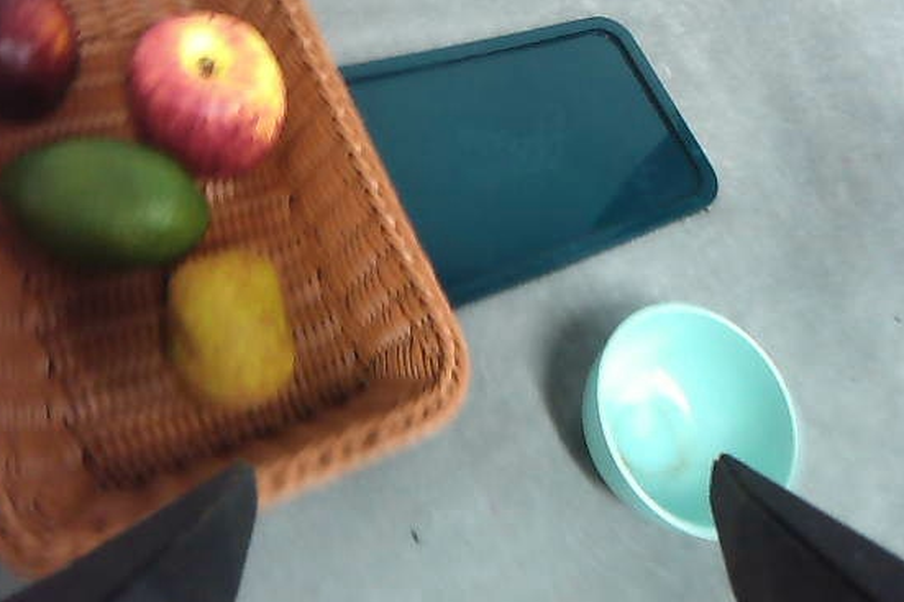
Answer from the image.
- Is the red-and-yellow apple @ (207, 91) more than 2 in in width?
- yes
- What's farther from the viewpoint: the green fruit @ (102, 204) or the dark flat tray @ (524, 145)?
- the dark flat tray
